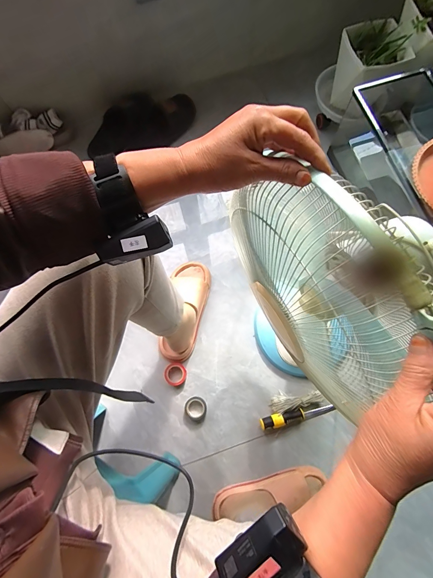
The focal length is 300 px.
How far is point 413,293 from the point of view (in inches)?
9.46

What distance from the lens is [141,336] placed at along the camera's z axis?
2.632 feet

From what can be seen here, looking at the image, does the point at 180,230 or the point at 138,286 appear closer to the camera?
the point at 138,286

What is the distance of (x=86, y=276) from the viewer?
0.368 m

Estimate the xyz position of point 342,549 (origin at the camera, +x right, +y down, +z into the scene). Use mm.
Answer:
(94, 195, 227)

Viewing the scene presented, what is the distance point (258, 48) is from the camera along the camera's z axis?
101.7 cm

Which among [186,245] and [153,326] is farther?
[186,245]

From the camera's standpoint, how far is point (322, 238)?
0.423 meters

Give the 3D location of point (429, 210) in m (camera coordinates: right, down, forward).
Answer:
(0.469, -0.172, 0.664)

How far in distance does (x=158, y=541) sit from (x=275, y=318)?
31.7cm

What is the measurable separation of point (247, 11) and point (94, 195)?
994 millimetres

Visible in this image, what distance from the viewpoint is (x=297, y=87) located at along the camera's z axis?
1.182 metres

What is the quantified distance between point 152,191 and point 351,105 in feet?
2.586

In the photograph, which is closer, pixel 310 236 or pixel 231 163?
pixel 231 163

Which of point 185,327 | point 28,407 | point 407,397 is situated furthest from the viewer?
point 185,327

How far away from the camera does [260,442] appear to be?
73.7 centimetres

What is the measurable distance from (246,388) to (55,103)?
105.3 centimetres

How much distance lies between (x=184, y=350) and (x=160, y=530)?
0.419 metres

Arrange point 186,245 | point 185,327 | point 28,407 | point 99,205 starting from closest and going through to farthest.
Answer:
point 99,205 < point 28,407 < point 185,327 < point 186,245

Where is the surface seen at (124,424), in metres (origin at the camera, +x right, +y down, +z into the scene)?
(-0.229, 0.336, 0.752)

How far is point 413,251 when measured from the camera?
42.9 cm

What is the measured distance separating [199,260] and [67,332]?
533 millimetres

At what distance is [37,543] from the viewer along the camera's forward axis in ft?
0.664
